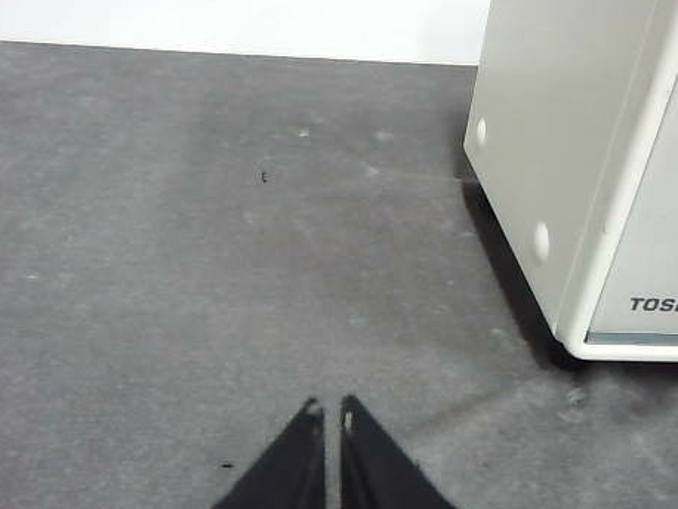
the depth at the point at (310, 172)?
474 mm.
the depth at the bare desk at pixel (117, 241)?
382 mm.
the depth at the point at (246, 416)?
278 mm.
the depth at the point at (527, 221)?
323 mm.
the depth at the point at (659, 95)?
220 mm.
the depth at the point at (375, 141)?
526 mm.
